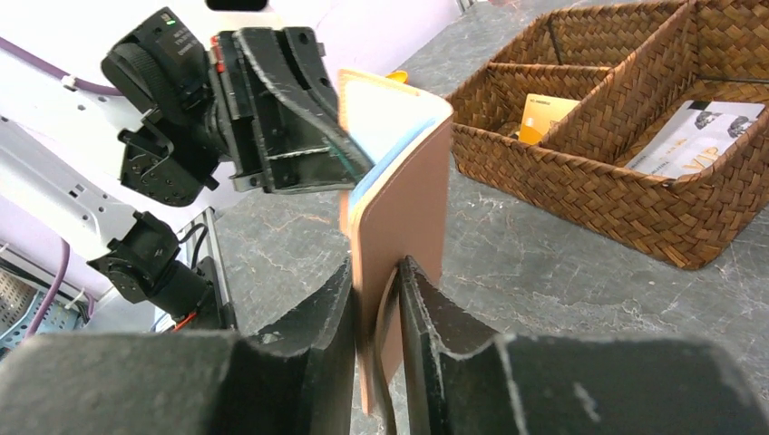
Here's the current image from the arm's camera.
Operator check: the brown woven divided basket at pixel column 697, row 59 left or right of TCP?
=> Right, I think.
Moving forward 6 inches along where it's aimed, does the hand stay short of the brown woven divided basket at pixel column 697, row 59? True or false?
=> true
